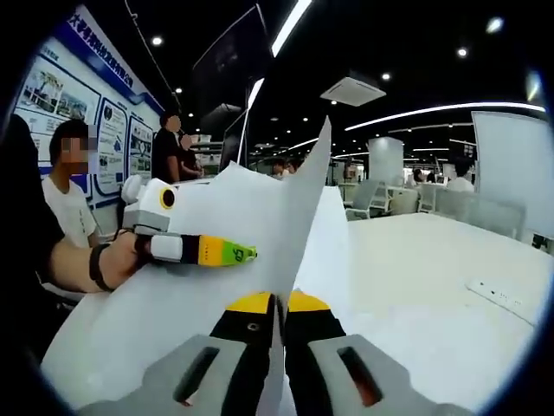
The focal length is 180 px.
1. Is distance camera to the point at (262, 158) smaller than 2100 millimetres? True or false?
False.
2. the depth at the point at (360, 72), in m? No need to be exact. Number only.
2.14
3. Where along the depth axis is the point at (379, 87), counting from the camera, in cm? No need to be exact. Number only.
227
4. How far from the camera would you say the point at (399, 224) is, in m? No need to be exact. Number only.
0.55
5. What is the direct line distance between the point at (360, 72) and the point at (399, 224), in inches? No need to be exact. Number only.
117
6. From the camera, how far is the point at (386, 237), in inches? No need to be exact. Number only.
17
